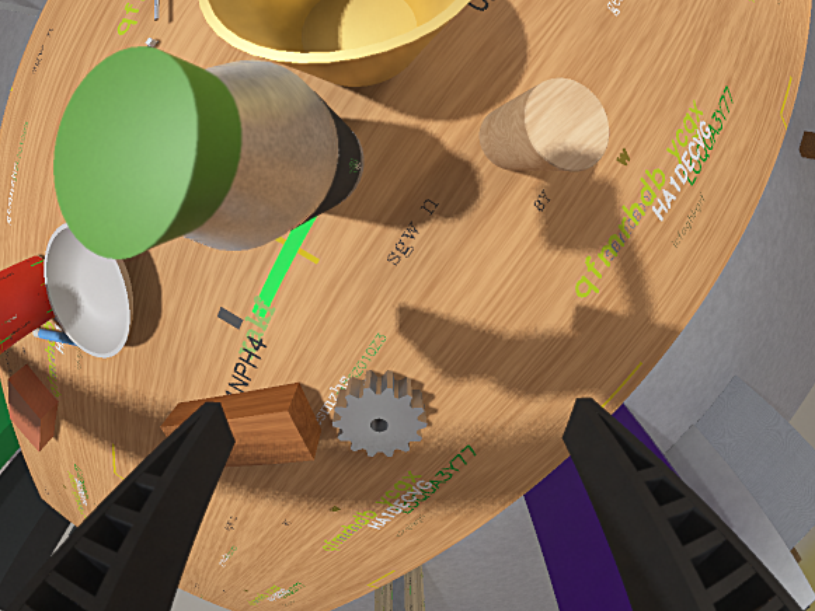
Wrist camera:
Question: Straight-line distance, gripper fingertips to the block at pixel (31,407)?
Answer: ~14.7 inches

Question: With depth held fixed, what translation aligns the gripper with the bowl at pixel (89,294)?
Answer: 8.4 inches left; 0.1 inches up

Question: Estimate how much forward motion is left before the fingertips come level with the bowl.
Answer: ~4.0 inches

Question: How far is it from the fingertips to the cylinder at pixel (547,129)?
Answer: ~3.9 inches

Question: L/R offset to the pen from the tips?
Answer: 11.1 inches left

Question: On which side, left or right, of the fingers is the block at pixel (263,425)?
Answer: left

